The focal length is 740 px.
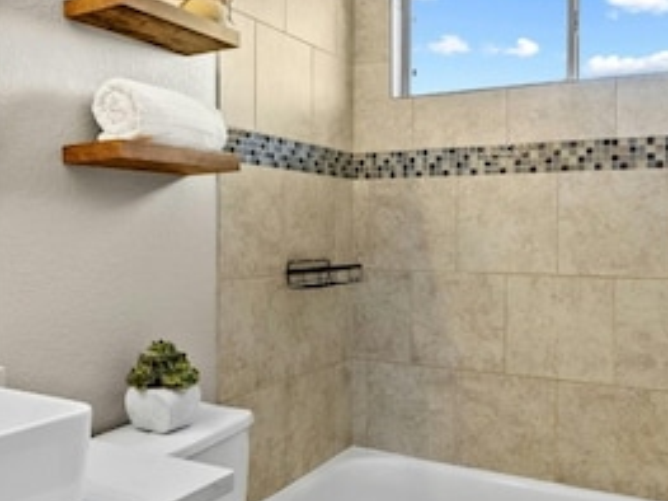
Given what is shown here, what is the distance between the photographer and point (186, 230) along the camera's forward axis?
212 cm

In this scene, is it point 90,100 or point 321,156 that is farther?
point 321,156

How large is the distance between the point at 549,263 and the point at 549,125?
1.59ft

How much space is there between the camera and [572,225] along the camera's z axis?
8.57ft

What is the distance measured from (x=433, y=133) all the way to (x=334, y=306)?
2.50 ft

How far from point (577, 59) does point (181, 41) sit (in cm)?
148

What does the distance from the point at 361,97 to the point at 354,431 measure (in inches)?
53.0

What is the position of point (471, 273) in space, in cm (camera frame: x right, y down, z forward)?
(51, 8, 279)

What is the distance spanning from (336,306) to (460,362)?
0.51 meters

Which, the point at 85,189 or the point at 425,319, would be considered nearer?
the point at 85,189

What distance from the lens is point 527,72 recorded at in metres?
2.75

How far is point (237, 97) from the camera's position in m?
2.32

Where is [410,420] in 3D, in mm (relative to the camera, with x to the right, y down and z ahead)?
(293, 655, 2917)

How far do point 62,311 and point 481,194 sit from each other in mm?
1601

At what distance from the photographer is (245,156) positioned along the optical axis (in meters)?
2.36

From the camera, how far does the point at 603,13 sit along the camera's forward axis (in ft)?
8.71

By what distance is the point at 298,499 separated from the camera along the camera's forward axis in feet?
8.30

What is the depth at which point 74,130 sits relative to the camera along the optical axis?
5.73 feet

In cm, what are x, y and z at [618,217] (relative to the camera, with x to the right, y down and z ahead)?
(96, -12, 254)

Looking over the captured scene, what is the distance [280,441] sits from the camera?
8.38 ft
